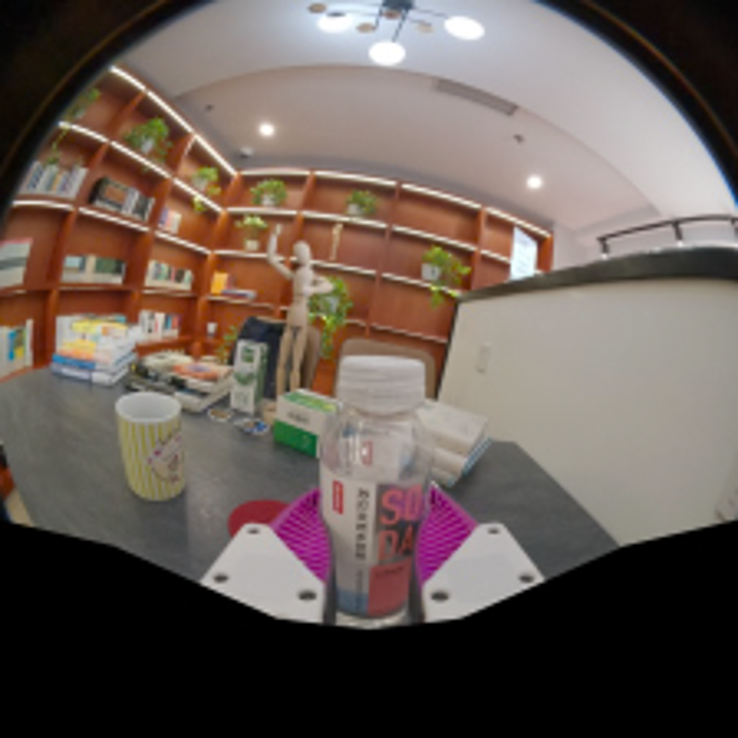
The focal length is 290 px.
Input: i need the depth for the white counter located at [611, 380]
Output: 0.355 m
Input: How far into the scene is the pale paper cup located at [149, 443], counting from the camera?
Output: 0.198 m
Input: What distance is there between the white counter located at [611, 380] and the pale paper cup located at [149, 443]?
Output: 0.631 m
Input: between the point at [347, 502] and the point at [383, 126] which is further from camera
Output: the point at [383, 126]
